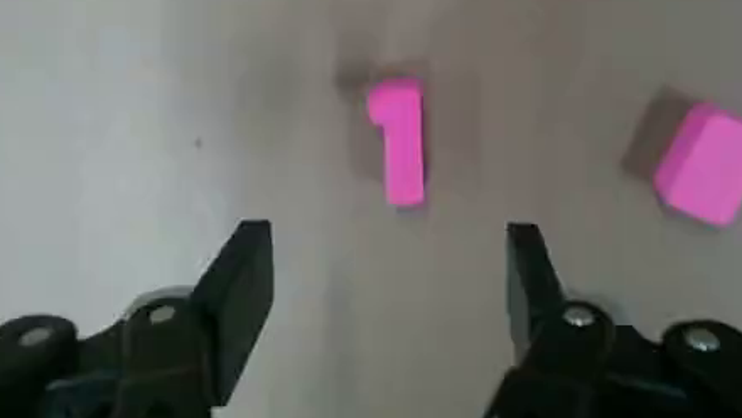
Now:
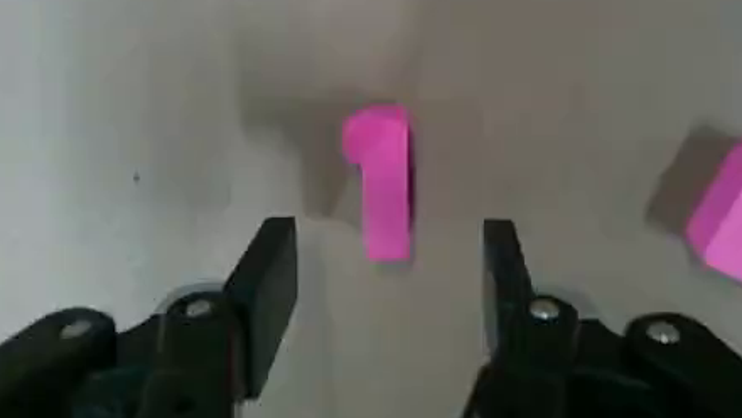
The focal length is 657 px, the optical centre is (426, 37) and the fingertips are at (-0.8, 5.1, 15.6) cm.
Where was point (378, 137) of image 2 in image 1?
[397, 104]
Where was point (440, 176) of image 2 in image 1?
[450, 136]
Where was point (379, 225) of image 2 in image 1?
[399, 178]
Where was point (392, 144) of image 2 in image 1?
[408, 109]
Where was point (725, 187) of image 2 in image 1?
[685, 142]
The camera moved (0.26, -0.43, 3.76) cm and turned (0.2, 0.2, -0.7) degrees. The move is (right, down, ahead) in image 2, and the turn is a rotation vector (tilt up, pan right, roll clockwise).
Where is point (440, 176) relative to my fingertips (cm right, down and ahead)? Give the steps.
In image 1: (450, 136)
Lens distortion: small
Corrected for the turn = (450, 136) rotated by (-0.2, -0.2, 0.7) degrees = (446, 139)
Disparity in y = 139 − 176 = -37 px
Pixels from centre = 139 − 37 = 102 px
Depth = (focal length × move down − pixels from centre × move ahead) ÷ disparity = (657 × (-0.43) − 102 × 3.76) ÷ (-37) = (-282.51 − 383.52) ÷ (-37) = -666.03 ÷ (-37) = 18.0 cm
Right of the camera = (x − centre x) × depth ÷ focal length = (440 − 426) × 18.0 ÷ 657 = 0.4 cm
Down from the camera = (y − centre y) × depth ÷ focal length = (176 − 37) × 18.0 ÷ 657 = 3.8 cm
Offset = (right, down, depth) − fingertips = (0.4, 3.8, 18.0) − (-0.8, 5.1, 15.6) = (1.2, -1.3, 2.4) cm
Is that point where the fingertips would close? no
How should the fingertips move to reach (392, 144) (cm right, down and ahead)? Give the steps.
In image 1: (408, 109)
Lens distortion: small
Corrected for the turn = (408, 109) rotated by (-0.2, -0.2, 0.7) degrees = (405, 111)
Disparity in y = 111 − 144 = -33 px
Pixels from centre = 111 − 37 = 74 px
Depth = (focal length × move down − pixels from centre × move ahead) ÷ disparity = (657 × (-0.43) − 74 × 3.76) ÷ (-33) = (-282.51 − 278.24) ÷ (-33) = -560.75 ÷ (-33) = 17.0 cm
Right of the camera = (x − centre x) × depth ÷ focal length = (392 − 426) × 17.0 ÷ 657 = -0.9 cm
Down from the camera = (y − centre y) × depth ÷ focal length = (144 − 37) × 17.0 ÷ 657 = 2.8 cm
Offset = (right, down, depth) − fingertips = (-0.9, 2.8, 17.0) − (-0.8, 5.1, 15.6) = (-0.1, -2.3, 1.4) cm
Is that point where the fingertips would close? no
